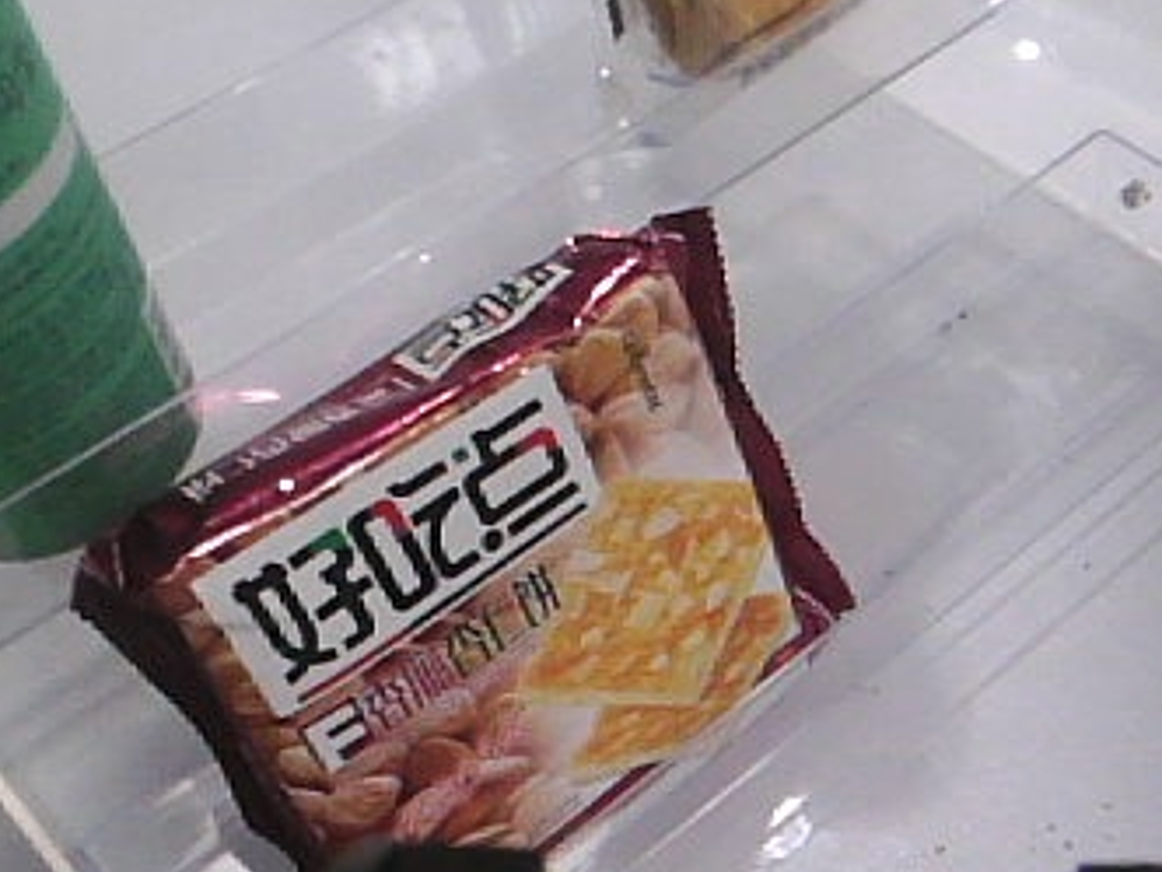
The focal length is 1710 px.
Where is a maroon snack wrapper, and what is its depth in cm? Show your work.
Location: (505, 576)
Edges: (217, 759), (757, 415)
Size in the image = sqrt((757 - 217)**2 + (759 - 415)**2) = 640 px
True size ~ 13.7 cm
Depth = focal length * true size / size in the image = 1710 * 13.7 / 640 = 36.6 cm
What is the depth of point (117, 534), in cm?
32.5
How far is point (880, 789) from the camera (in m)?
0.42
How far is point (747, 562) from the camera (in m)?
0.40
